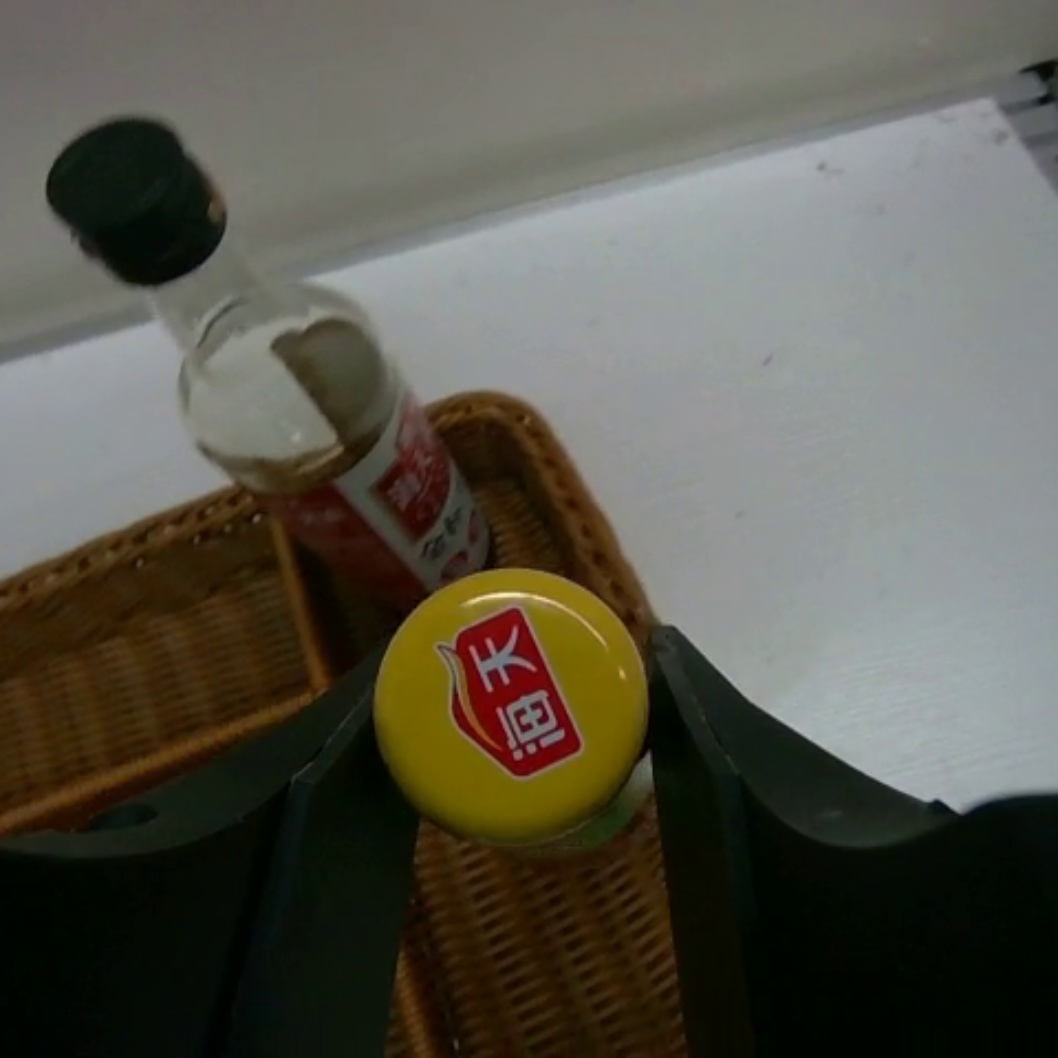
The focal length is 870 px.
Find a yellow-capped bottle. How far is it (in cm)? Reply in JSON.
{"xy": [512, 682], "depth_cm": 10.1}
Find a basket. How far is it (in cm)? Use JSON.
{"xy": [71, 684], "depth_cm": 40.4}
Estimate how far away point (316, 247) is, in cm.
52.4
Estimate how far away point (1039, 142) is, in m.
0.507
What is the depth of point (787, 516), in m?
0.411
